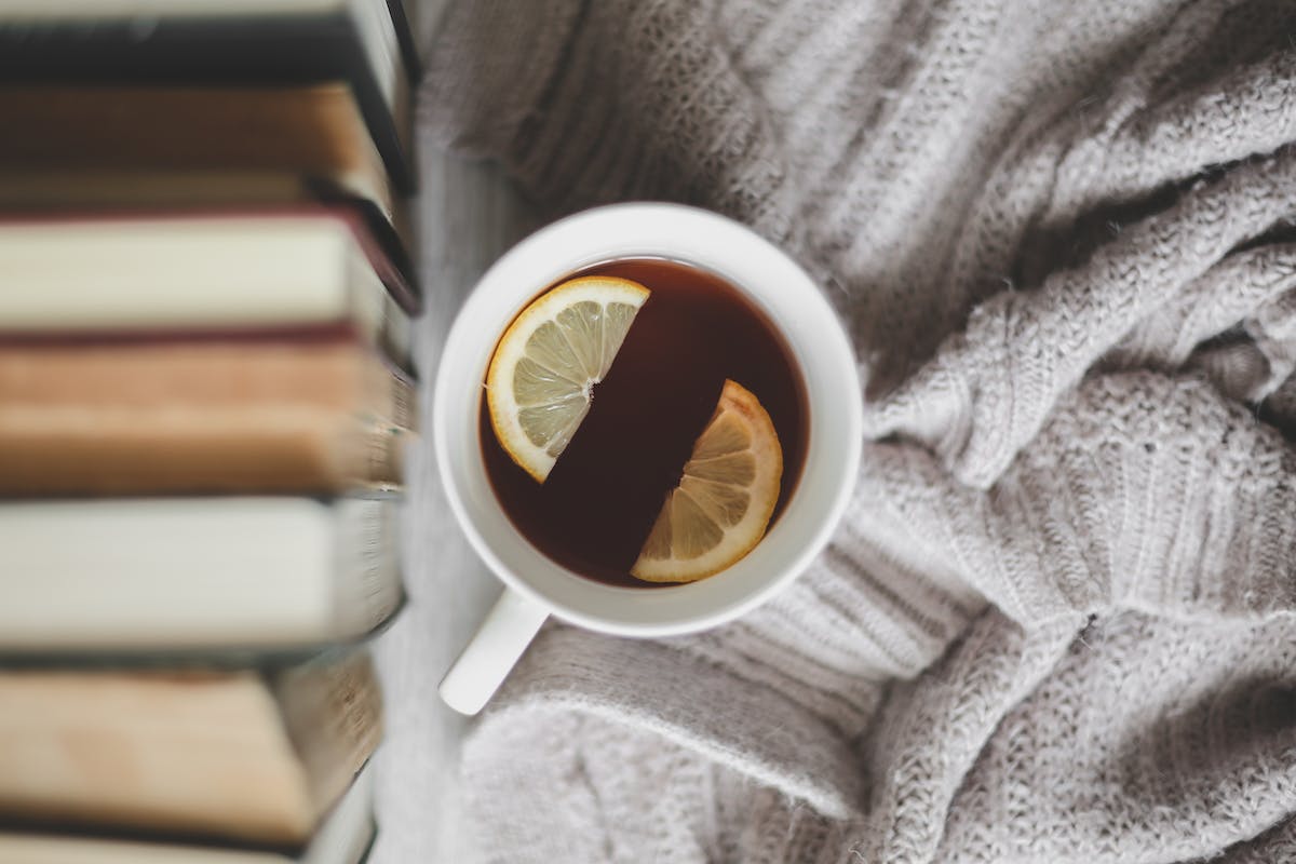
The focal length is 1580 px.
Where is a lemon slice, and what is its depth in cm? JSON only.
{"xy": [556, 364], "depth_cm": 37.0}
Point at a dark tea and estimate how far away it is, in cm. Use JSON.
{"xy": [650, 420], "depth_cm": 38.3}
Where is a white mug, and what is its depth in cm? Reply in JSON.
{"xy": [544, 572], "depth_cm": 36.1}
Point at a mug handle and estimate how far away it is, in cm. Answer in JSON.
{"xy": [491, 651], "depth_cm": 35.9}
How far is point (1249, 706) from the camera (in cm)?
39.6
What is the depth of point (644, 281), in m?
0.374
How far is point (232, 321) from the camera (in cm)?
30.9
